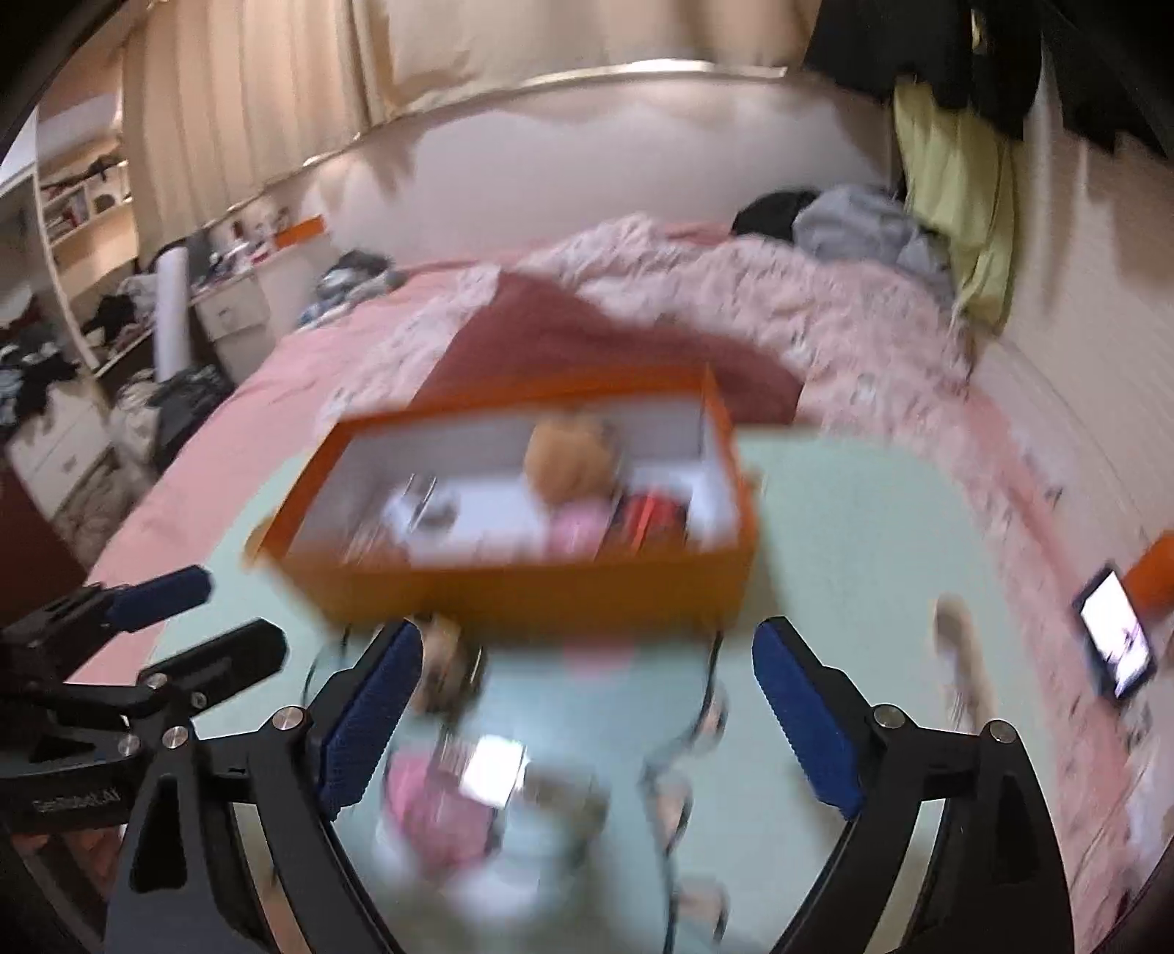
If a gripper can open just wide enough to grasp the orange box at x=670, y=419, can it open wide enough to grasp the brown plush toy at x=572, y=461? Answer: yes
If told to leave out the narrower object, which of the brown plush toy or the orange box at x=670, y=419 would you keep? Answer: the orange box
